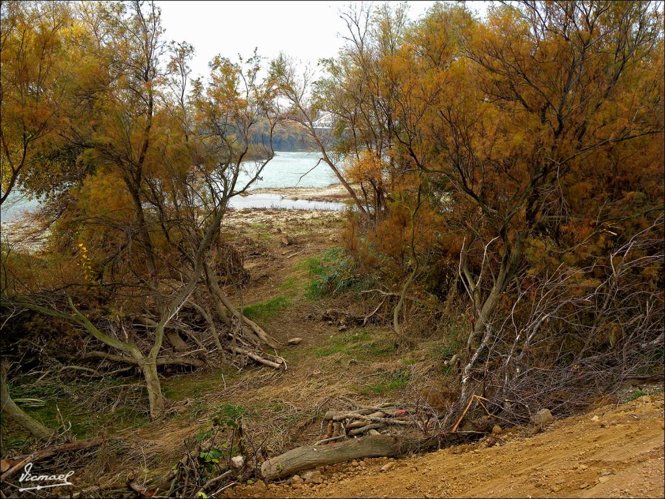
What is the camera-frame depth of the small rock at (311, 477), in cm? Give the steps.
Opposite edges: (301, 476), (321, 476)
Real span across the view: about 18.5 cm
Span in pixels = 321 - 301 = 20 px
Focal length: about 490 px
Distance = focal length * real span / span in pixels = 490 * 18.5 / 20 = 453.2 cm
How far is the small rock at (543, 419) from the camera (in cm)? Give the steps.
Opposite edges: (532, 423), (552, 413)
Real span across the view: about 21.8 cm
Span in pixels = sqrt((552 - 532)^2 + (423 - 413)^2) = 22 px
Distance = focal length * real span / span in pixels = 490 * 21.8 / 22 = 485.5 cm
